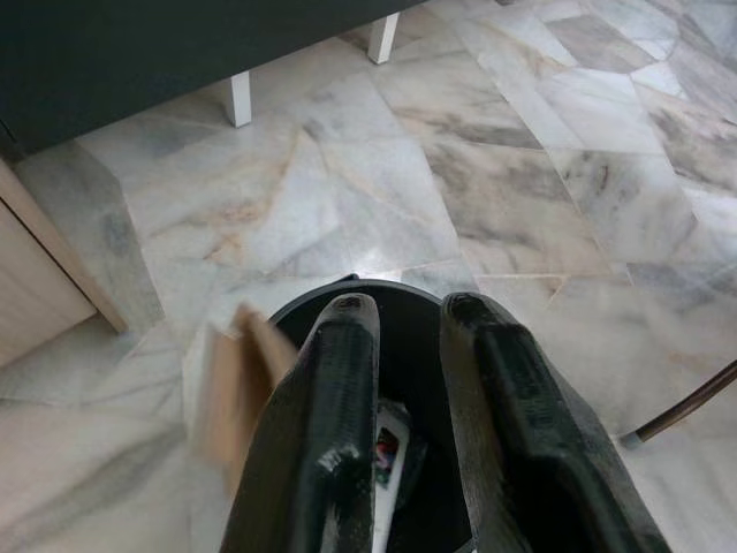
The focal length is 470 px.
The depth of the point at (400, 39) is 1.11 metres.
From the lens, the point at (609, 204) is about 1.01 metres away.
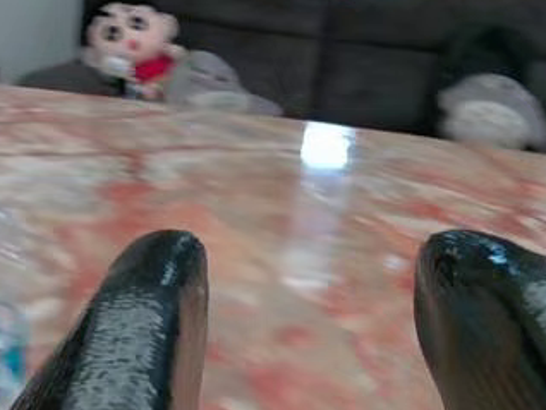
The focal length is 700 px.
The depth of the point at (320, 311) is 0.42 metres.
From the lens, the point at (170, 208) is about 0.56 metres away.
